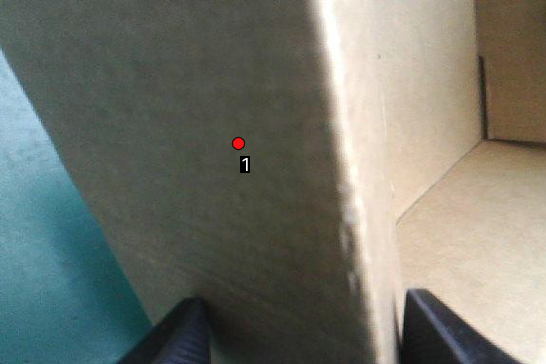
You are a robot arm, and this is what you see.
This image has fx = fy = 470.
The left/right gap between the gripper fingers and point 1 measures 1.2 cm left.
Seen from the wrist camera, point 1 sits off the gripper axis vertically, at 5.5 cm up.
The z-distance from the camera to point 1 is 7.6 cm.
